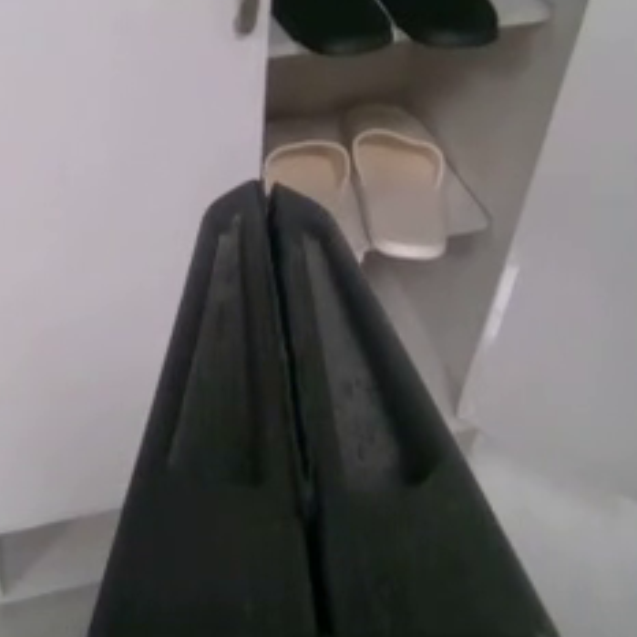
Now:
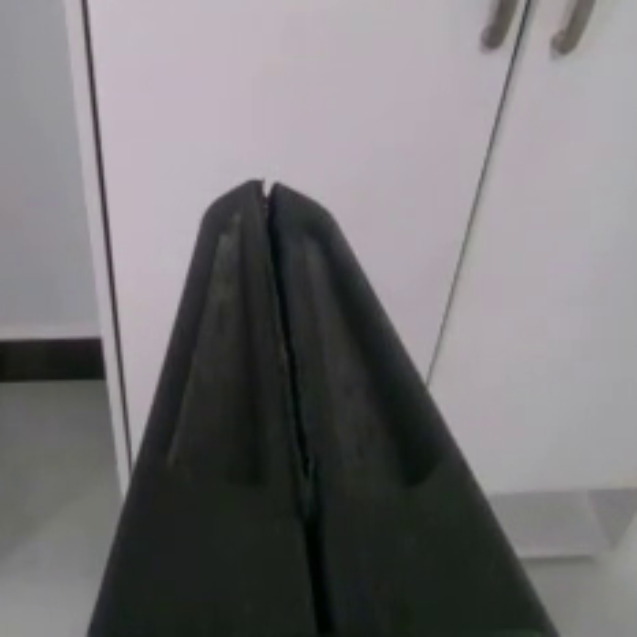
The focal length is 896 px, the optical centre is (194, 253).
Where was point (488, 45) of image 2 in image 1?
[240, 31]
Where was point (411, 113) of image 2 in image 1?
[180, 105]
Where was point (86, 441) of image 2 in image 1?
out of view
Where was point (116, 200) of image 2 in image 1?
out of view
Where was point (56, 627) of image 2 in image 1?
out of view
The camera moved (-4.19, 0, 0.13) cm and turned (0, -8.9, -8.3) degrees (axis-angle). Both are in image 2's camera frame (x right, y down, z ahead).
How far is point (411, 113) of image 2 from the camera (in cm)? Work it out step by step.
Same point in image 1: (180, 105)
Lens distortion: small
With the camera's turn undone = (180, 105) rotated by (0, 8.9, 8.3) degrees = (341, 113)
Disparity in x = 341 - 411 = -70 px
Pixels from centre = 341 - 194 = 147 px
Depth = (focal length * move right - pixels from centre * move ahead) / disparity = (896 * (-4.19) - 147 * 0.13) / (-70) = (-3754.24 - 19.11) / (-70) = -3773.35 / (-70) = 53.9 cm
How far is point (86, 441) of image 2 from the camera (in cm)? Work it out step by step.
Same point in image 1: out of view, so can't triangulate
Depth by eye ≈ 100.6 cm
